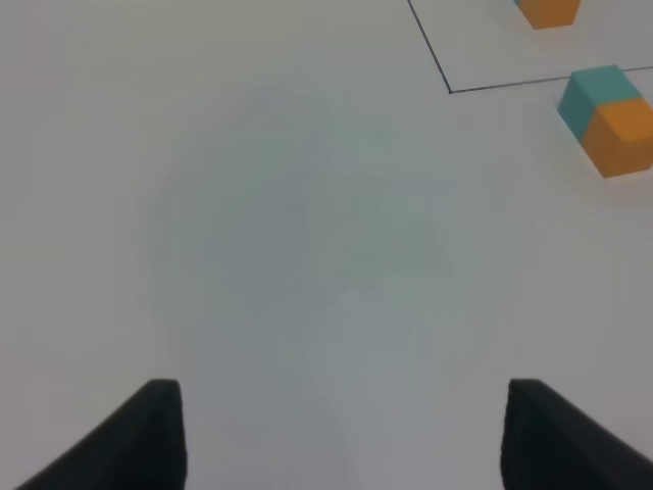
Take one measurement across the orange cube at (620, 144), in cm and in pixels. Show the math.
True size ≈ 5.4 cm
Endpoints: (612, 103), (626, 172)
Size in the image = √((626 − 612)² + (172 − 103)²) = 70 px
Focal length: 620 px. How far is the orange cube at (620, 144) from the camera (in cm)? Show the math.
Distance from the camera = focal length × true size ÷ size in the image = 620 × 5.4 ÷ 70 = 47.8 cm
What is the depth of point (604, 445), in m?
0.095
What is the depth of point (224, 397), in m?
0.362
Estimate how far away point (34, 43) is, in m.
0.569
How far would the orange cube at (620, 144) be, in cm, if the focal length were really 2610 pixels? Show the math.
Distance from the camera = focal length × true size ÷ size in the image = 2610 × 5.4 ÷ 70 = 201.3 cm
